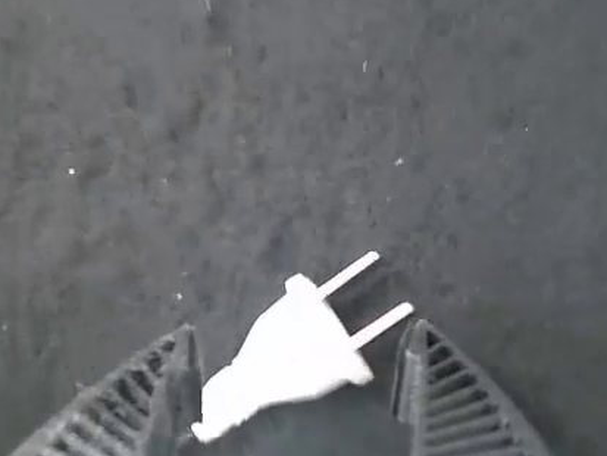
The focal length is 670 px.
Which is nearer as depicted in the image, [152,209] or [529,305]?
[529,305]

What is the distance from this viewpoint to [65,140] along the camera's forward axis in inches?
6.84

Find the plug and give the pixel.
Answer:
(284, 347)

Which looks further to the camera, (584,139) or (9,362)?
(9,362)

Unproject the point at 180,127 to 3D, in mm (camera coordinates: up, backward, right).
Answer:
(25, -165, -31)

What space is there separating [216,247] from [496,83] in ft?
0.23

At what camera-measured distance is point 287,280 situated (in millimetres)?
148

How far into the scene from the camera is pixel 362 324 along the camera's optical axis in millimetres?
141

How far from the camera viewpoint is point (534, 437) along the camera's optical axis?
94mm

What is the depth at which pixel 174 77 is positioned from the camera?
6.64 inches

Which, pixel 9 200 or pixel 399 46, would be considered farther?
pixel 9 200

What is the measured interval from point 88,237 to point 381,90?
0.260 ft

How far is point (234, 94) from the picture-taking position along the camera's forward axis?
163mm

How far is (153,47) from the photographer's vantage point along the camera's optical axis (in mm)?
172

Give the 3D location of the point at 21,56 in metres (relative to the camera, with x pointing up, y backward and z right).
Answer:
(0.048, -0.184, -0.078)

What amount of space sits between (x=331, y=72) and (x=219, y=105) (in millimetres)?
28

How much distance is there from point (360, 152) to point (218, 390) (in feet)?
0.20

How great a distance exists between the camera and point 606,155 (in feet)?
0.45
